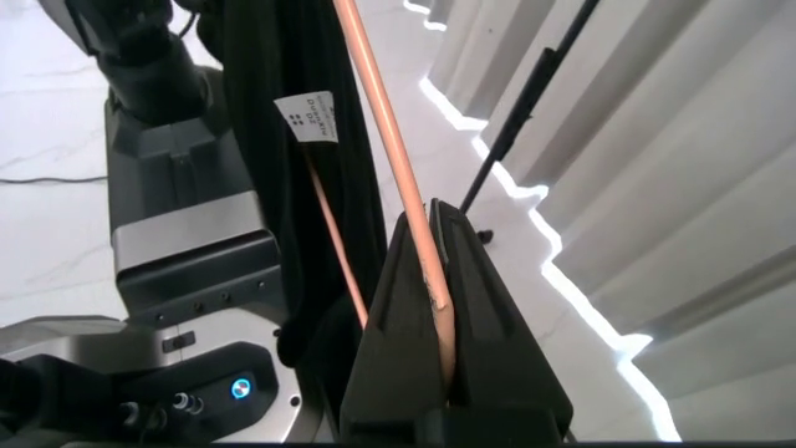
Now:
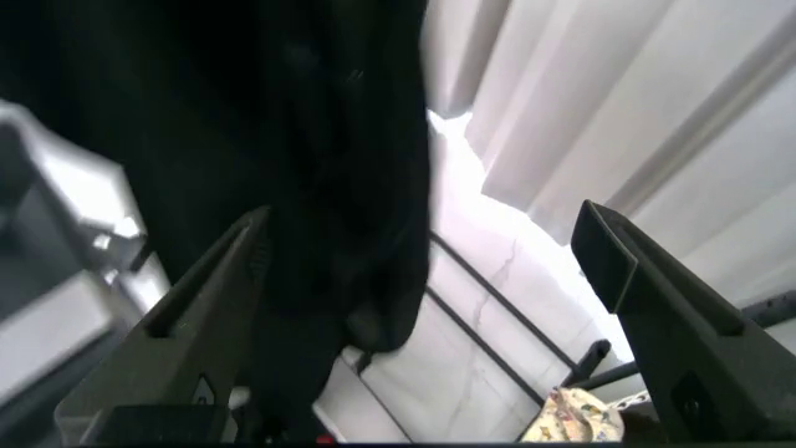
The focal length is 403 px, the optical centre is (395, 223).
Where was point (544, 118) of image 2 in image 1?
[619, 212]
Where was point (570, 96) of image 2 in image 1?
[650, 199]
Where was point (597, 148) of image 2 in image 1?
[663, 255]
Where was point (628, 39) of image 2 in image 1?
[720, 164]
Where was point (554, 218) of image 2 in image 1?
[601, 309]
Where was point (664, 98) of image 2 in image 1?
[741, 227]
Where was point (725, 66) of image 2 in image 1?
out of view
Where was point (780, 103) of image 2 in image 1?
out of view
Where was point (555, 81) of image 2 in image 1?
[639, 182]
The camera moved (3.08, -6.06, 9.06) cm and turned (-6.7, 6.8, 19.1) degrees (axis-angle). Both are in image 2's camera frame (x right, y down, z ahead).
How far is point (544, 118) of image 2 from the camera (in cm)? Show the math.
Same point in image 1: (619, 212)
Lens distortion: small
Without the rotation = (619, 212) rotated by (6.7, -6.8, -19.1) degrees = (542, 104)
Parallax in y = 104 - 118 = -14 px
Pixels from centre = 104 - 223 = -119 px
Depth = (focal length · move down - pixels from centre · move ahead) / parallax = (403 · (-6.06) - (-119) · 9.06) / (-14) = (-2442.18 - (-1078.14)) / (-14) = -1364.04 / (-14) = 97.4 cm
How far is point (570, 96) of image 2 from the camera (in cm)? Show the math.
Same point in image 1: (650, 199)
Lens distortion: small
Without the rotation = (650, 199) rotated by (6.7, -6.8, -19.1) degrees = (565, 83)
Parallax in y = 83 - 96 = -13 px
Pixels from centre = 83 - 223 = -140 px
Depth = (focal length · move down - pixels from centre · move ahead) / parallax = (403 · (-6.06) - (-140) · 9.06) / (-13) = (-2442.18 - (-1268.4)) / (-13) = -1173.78 / (-13) = 90.3 cm
